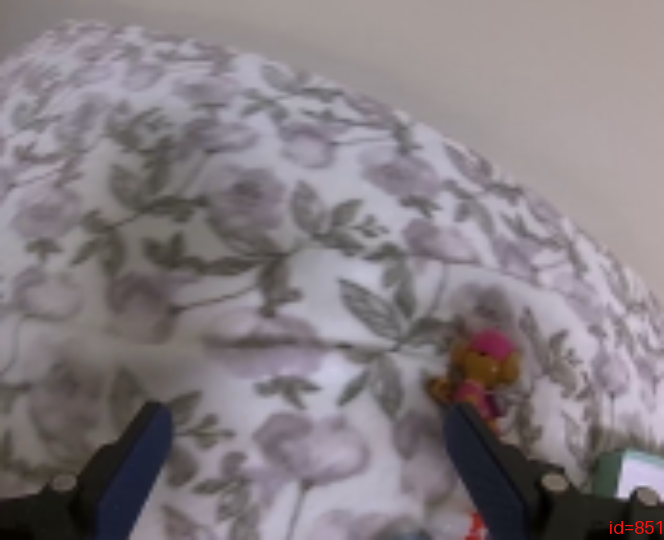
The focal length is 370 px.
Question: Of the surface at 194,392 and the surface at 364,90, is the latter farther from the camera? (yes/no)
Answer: Yes

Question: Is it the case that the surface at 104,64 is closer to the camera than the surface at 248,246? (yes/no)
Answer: No

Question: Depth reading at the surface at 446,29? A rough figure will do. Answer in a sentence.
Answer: Looking through the camera, the surface at 446,29 is about 0.29m away.

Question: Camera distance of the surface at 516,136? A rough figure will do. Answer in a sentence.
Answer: The distance between the lens and the surface at 516,136 is 0.33m.

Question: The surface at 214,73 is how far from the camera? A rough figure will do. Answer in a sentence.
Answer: The distance between the lens and the surface at 214,73 is 0.35m.

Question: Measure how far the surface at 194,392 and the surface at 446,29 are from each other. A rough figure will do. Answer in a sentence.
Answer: The Euclidean distance from the surface at 194,392 to the surface at 446,29 measures 0.37m.

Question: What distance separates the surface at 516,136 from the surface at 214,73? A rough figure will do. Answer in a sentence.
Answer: The Euclidean distance from the surface at 516,136 to the surface at 214,73 measures 0.32m.

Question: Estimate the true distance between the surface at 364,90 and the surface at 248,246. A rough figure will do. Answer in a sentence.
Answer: A straight line from the surface at 364,90 to the surface at 248,246 would be 0.24m long.

